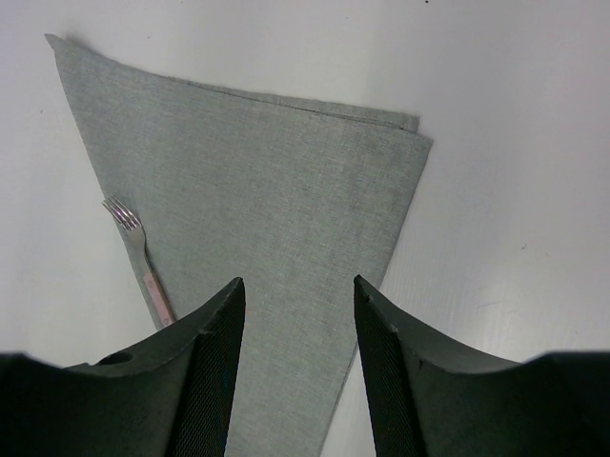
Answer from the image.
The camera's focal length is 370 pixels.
Please tell me the depth of point (595, 293) as seen from the camera. Measure in cm.
27.1

Depth estimate for point (363, 258), please. Measure in cm.
33.4

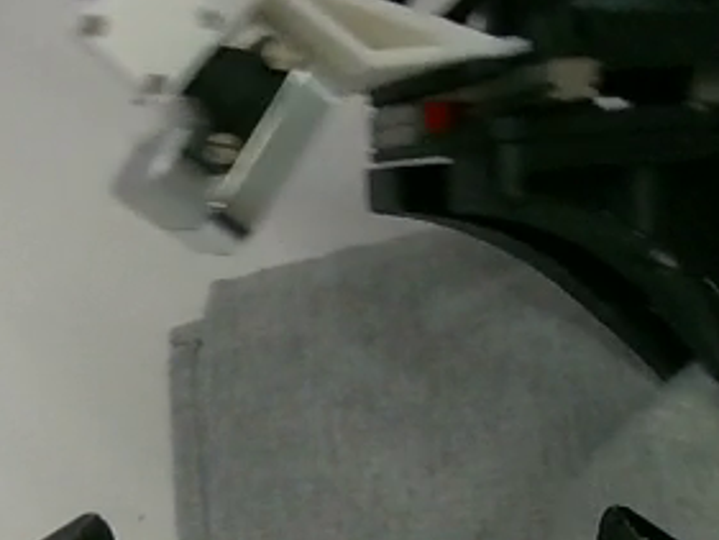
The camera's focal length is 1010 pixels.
Please tell me the depth of point (520, 152) as seen from the camera. Measure in cm.
18.6

Depth estimate for point (292, 390), please. Measure in cm.
33.0

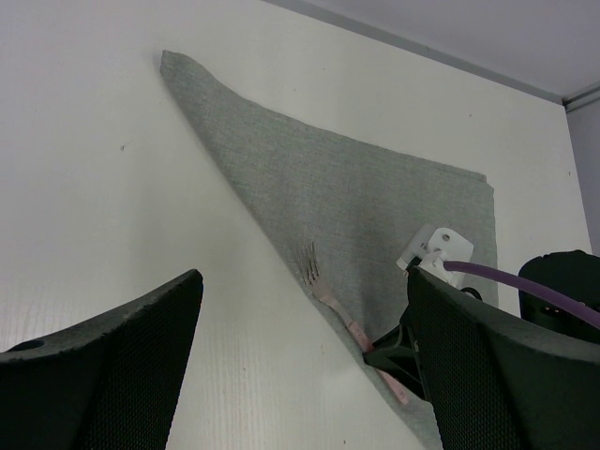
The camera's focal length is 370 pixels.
Please tell me the depth of point (489, 187) as seen from the camera. Measure in cm.
55.9

Depth estimate for point (305, 320), please. Measure in cm.
38.1

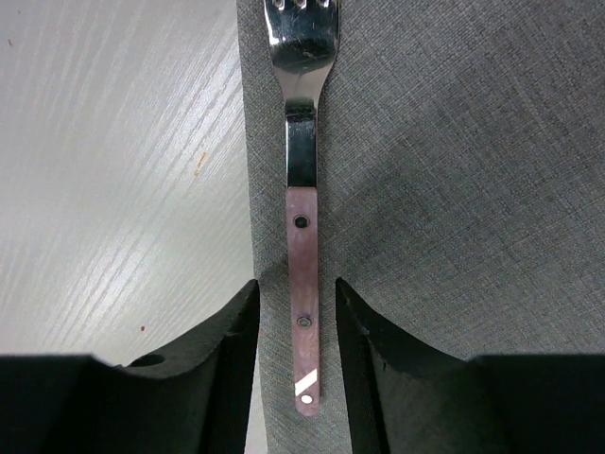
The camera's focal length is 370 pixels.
Please tell me the depth of point (209, 182) as seen from the camera. Measure in cm.
14.9

Depth estimate for point (490, 414), please. Measure in cm.
3.1

